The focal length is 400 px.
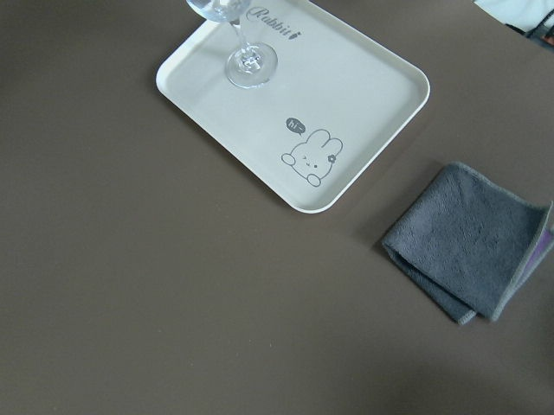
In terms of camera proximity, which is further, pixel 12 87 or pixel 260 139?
pixel 12 87

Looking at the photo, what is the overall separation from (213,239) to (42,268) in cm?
22.5

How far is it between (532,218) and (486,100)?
0.474 feet

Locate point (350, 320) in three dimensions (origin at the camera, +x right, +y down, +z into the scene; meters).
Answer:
(0.074, 0.118, 0.413)

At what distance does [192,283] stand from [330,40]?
352 mm

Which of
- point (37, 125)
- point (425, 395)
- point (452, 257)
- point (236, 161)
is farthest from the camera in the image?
point (37, 125)

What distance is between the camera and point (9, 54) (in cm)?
63.0

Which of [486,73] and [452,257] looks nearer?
[452,257]

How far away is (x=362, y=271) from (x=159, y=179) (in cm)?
27.4

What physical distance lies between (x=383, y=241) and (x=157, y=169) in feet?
0.961

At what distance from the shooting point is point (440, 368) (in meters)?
0.384

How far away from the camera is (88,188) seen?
52.4cm

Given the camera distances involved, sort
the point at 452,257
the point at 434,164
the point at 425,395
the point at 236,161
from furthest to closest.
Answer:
the point at 236,161
the point at 434,164
the point at 452,257
the point at 425,395

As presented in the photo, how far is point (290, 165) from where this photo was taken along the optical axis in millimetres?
478

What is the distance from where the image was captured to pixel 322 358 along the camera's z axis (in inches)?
16.02

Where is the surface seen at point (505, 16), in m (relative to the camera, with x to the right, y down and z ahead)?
(0.335, -0.280, 0.588)

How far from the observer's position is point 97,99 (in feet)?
1.858

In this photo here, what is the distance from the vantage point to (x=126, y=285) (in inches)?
18.58

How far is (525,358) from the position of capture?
14.69 inches

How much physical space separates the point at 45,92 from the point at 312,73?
0.395m

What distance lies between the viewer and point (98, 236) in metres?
0.500

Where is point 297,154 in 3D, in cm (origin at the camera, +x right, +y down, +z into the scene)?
(2.3, -6.2, 48.1)
